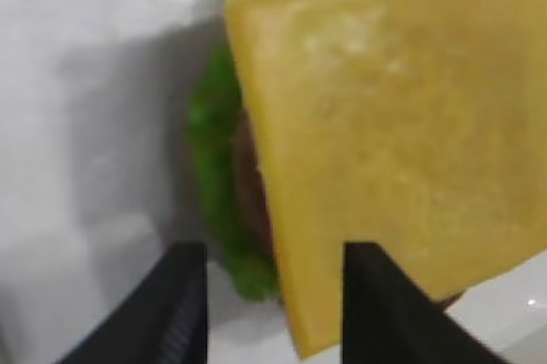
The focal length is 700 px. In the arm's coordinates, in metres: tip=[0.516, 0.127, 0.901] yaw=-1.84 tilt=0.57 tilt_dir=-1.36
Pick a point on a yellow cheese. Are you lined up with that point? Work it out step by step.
Yellow cheese: at (402, 96)
Spot straight below the gripper: (133, 207)
Error right in the picture ~ 0.051 m
Error up in the picture ~ 0.031 m
Picture right, in the arm's axes = (cos(yaw), sin(yaw)) = (cos(-1.84), sin(-1.84)) = (-0.266, -0.964)
Picture up, in the arm's axes = (-sin(yaw), cos(yaw)) = (0.964, -0.266)
Move = error right * picture right + error up * picture up = 0.051 * (-0.266, -0.964) + 0.031 * (0.964, -0.266) = (0.016, -0.057) m
Goal = tip + move = (0.516, 0.127) + (0.016, -0.057) = (0.532, 0.070) m
Length of the move = sqrt(0.016**2 + (-0.057)**2) = 0.059 m
Lined up (within 0.02 m)? 0.059 >= 0.02, so no
